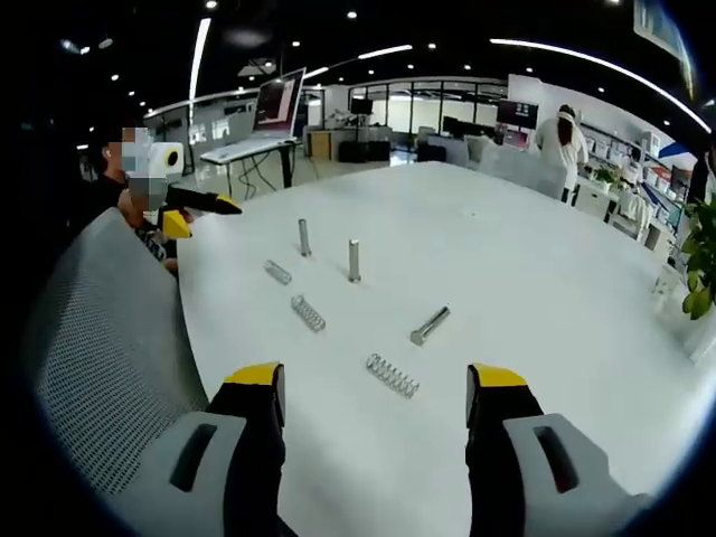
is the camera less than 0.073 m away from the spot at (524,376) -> No.
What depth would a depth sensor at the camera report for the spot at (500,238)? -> 0.419 m.
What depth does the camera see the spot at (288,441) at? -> 0.141 m.
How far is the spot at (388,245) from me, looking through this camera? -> 0.384 m.
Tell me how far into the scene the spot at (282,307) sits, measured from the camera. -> 0.266 m.
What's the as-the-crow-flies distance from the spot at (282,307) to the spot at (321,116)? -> 5.807 m.
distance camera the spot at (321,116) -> 4.751 m.
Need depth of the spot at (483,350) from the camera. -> 0.213 m.
